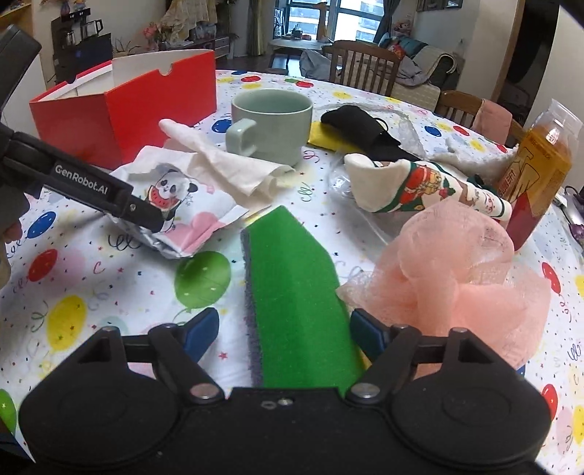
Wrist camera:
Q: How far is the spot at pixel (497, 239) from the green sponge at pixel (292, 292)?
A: 12.2 cm
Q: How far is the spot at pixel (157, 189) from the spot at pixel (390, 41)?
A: 431.1 cm
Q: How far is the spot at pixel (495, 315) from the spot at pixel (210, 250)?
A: 20.2 cm
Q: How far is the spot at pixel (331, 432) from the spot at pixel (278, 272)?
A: 11.2 cm
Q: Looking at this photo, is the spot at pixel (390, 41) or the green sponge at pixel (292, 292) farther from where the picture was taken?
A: the spot at pixel (390, 41)
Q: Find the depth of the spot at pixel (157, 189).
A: 21.3 cm
